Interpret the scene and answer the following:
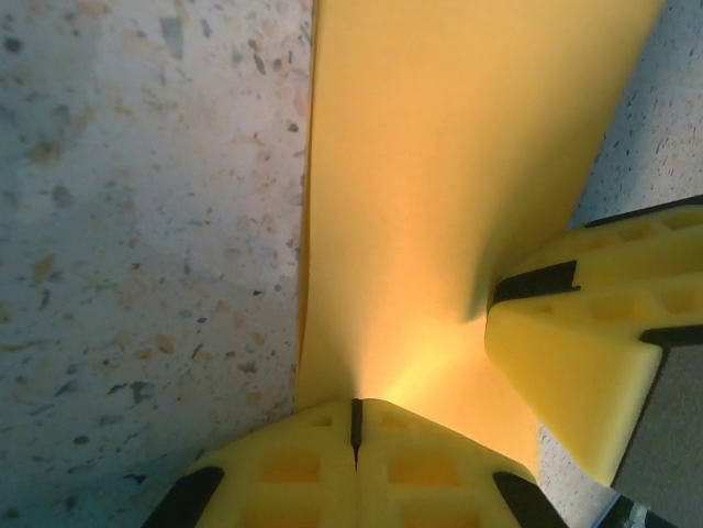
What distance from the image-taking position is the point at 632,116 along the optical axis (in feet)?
0.485

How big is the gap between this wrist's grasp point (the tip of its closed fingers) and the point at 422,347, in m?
0.024

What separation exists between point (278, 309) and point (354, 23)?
0.154ft

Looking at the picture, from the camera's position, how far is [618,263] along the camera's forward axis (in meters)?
0.106

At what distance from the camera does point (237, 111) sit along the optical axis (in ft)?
0.190

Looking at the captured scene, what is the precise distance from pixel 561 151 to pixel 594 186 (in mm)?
34

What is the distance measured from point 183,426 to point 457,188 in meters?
0.071

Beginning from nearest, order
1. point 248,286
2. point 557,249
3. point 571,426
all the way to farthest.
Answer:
point 248,286 < point 571,426 < point 557,249

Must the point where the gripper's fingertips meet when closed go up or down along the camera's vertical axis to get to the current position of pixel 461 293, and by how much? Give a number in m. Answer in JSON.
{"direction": "up", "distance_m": 0.027}

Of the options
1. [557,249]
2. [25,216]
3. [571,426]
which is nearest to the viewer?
[25,216]

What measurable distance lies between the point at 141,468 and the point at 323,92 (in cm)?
6.4

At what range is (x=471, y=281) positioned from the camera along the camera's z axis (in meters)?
0.110

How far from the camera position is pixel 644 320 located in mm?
82

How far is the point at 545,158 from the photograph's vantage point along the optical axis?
0.381 ft

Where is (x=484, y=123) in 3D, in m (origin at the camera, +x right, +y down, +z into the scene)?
(0.029, -0.031, 0.094)

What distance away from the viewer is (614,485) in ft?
0.282

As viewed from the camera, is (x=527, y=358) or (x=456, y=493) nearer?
(x=456, y=493)

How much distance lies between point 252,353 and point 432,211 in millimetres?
47

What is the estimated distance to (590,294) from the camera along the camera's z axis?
96 mm

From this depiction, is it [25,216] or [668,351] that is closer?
[25,216]

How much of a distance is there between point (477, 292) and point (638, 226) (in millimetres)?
49

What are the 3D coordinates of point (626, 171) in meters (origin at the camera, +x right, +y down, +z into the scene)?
(0.105, -0.035, 0.161)

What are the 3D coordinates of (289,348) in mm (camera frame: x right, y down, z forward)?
(-11, 15, 77)

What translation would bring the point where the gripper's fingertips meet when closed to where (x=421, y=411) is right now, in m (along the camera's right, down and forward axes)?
(0.017, 0.005, 0.021)

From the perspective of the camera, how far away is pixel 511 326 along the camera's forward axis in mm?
102

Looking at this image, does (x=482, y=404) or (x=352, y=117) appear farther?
(x=482, y=404)

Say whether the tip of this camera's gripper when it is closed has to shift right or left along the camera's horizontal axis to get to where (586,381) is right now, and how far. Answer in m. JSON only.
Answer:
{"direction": "right", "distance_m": 0.046}
